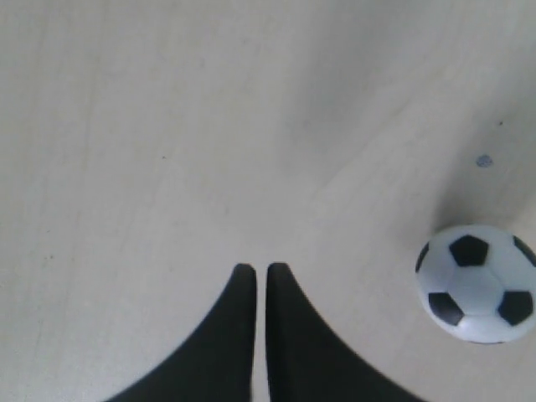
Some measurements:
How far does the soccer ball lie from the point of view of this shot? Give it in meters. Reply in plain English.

The camera's distance to the soccer ball comes out to 0.11 m.

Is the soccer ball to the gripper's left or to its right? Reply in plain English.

To line up with the soccer ball, the gripper must shift right.

